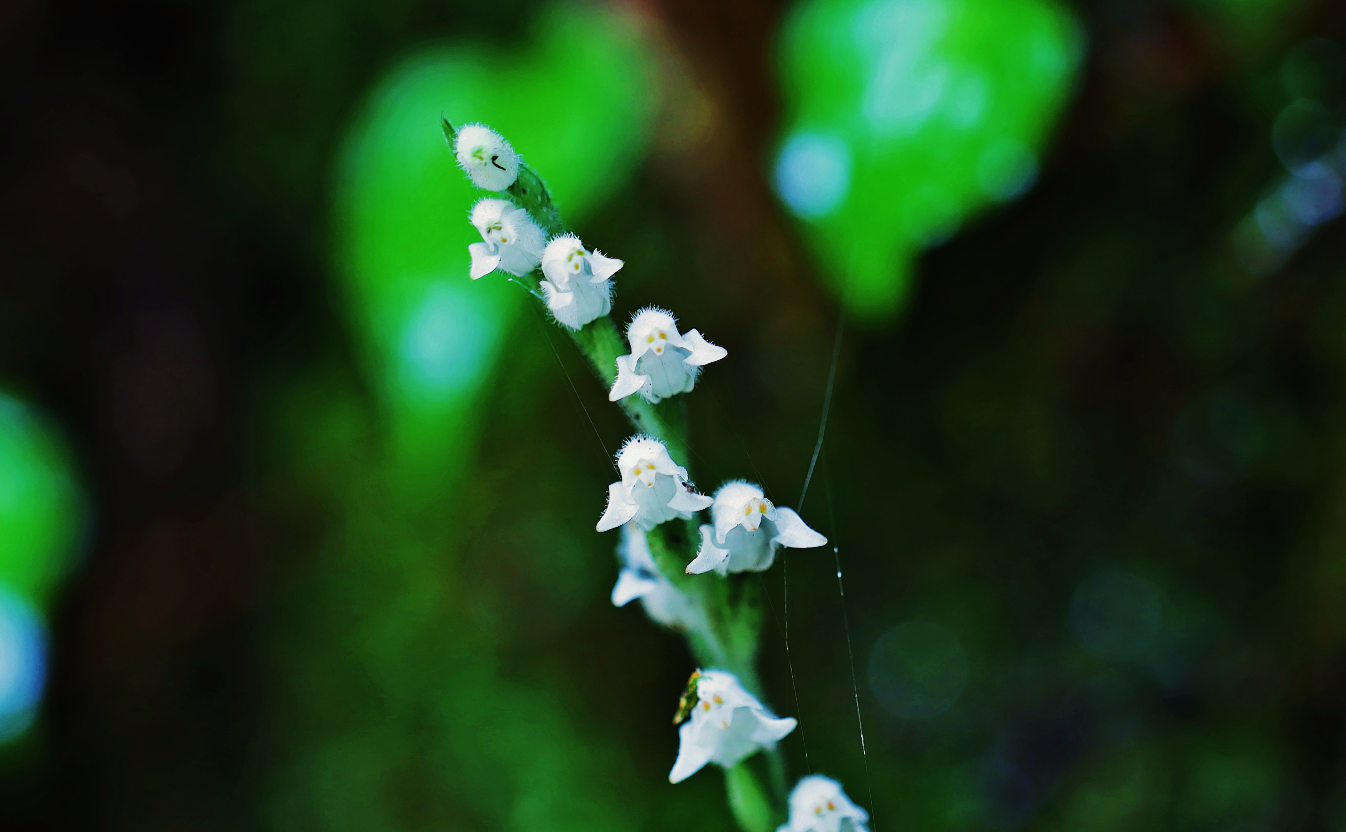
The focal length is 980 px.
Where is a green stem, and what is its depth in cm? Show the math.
Position in the image: (675, 539)
Opposite edges: (448, 124), (771, 830)
Size in pixels = sqrt((771 - 448)^2 + (830 - 124)^2) = 776 px
Physical size: about 3.8 cm
Distance = focal length * physical size / size in pixels = 980 * 3.8 / 776 = 4.8 cm
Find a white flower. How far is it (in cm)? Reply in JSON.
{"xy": [749, 532], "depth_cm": 4.5}
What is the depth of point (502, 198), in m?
0.04
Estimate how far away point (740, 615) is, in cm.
4.8
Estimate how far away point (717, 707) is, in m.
0.05
